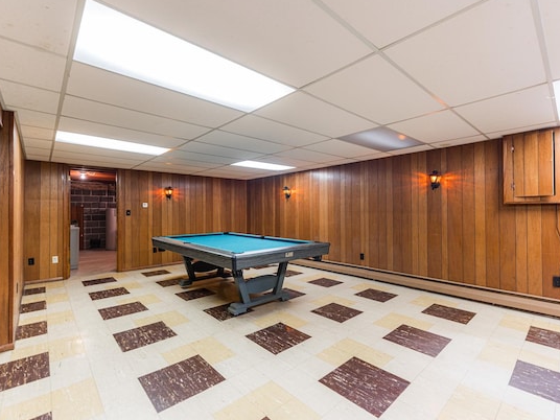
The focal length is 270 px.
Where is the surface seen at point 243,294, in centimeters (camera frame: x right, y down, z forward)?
(-48, 114, 367)

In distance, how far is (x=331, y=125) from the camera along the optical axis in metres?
3.25

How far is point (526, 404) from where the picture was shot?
6.02 ft

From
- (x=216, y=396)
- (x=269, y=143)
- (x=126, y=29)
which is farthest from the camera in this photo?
(x=269, y=143)

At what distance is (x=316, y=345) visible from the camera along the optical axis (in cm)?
272

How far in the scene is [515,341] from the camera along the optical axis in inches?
107

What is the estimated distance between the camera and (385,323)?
320 cm

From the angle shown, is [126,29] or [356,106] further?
[356,106]

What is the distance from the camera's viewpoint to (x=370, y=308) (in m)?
3.67

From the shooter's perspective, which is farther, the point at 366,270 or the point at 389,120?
the point at 366,270

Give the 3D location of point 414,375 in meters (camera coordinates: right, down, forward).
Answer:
(1.12, 1.37, 2.20)

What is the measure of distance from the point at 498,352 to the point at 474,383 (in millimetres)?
716

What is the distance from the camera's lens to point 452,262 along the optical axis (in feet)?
14.2

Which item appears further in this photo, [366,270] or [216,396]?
[366,270]

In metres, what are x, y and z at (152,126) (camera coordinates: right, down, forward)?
(-1.52, -1.00, 3.28)

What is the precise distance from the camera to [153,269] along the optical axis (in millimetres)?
6384

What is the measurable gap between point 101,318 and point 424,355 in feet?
12.2

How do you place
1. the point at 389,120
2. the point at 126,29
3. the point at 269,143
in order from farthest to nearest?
the point at 269,143 → the point at 389,120 → the point at 126,29

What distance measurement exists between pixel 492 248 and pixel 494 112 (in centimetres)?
218

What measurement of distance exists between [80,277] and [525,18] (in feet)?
23.9

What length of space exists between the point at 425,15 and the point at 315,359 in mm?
2666

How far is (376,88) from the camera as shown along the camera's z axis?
2252 millimetres

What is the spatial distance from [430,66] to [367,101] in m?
0.68
